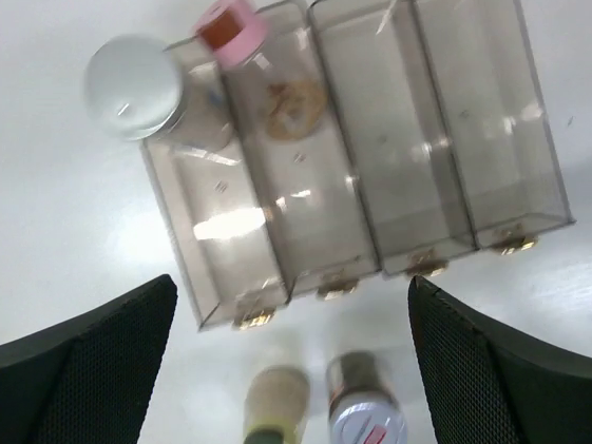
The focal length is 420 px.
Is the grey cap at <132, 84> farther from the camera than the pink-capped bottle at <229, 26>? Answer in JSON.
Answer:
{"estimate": false}
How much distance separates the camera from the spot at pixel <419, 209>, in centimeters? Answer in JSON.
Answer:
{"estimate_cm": 39.3}
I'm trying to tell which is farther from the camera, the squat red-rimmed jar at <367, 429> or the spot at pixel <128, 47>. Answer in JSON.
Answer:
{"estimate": "squat red-rimmed jar at <367, 429>"}
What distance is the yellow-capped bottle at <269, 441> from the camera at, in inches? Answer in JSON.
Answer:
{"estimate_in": 12.4}
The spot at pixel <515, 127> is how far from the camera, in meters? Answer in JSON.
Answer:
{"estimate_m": 0.383}
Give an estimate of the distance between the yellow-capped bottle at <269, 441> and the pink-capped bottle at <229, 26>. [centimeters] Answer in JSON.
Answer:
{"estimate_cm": 30.5}
